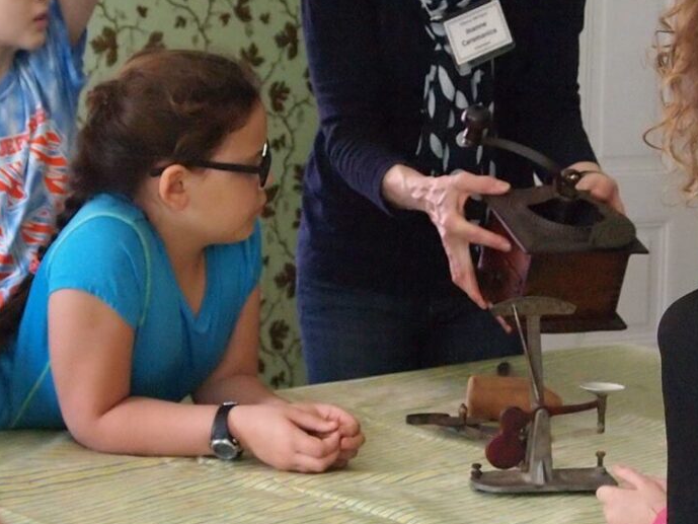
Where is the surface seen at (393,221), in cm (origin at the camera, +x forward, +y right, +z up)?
(261, 7, 6)

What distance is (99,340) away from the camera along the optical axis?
204cm

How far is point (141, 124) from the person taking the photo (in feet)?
6.95

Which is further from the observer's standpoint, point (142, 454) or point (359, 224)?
point (359, 224)

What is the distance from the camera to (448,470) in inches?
78.9

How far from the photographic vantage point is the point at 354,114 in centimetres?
257

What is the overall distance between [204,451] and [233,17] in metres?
2.73

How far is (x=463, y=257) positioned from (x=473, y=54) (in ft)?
1.48

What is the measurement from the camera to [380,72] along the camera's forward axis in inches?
102

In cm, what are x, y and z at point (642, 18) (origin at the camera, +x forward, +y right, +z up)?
(463, 78, 65)

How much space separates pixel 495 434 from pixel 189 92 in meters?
0.55

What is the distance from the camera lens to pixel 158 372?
2174 millimetres

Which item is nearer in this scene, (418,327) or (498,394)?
(498,394)

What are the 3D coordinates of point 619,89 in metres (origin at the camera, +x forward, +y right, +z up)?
(4.64, 0.72, 0.46)

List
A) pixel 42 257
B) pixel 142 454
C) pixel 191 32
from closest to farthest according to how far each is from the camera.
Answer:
pixel 142 454 → pixel 42 257 → pixel 191 32

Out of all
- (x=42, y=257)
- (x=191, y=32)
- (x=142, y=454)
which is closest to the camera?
(x=142, y=454)

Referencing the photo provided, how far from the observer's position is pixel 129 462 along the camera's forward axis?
2.02 m

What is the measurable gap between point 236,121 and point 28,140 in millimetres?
535

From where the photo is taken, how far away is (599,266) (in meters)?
1.95

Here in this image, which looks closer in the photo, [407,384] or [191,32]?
[407,384]

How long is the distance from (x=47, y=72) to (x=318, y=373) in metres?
0.61

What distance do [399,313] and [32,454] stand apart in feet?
2.44

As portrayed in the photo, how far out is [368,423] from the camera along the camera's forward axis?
2203 millimetres
